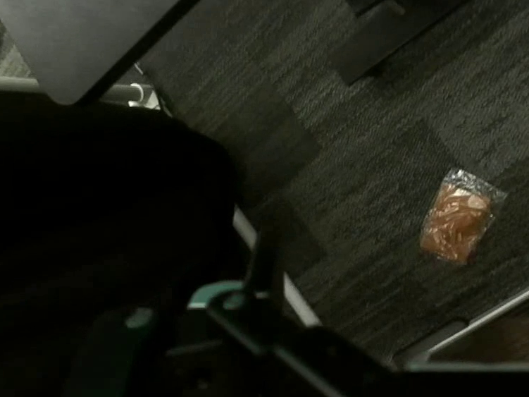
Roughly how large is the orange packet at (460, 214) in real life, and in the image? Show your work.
Real size: about 19.0 cm
Endpoints: (439, 258), (479, 178)
Size in the image = sqrt((479 - 439)^2 + (258 - 178)^2) = 89 px
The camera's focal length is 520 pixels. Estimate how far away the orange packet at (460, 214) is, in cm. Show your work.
Depth = focal length * real size / size in the image = 520 * 19.0 / 89 = 111.0 cm
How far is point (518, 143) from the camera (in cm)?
102.0
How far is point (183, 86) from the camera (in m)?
1.249
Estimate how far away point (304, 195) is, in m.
1.209
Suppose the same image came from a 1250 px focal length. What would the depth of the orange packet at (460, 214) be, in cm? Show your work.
Depth = focal length * real size / size in the image = 1250 * 19.0 / 89 = 266.9 cm
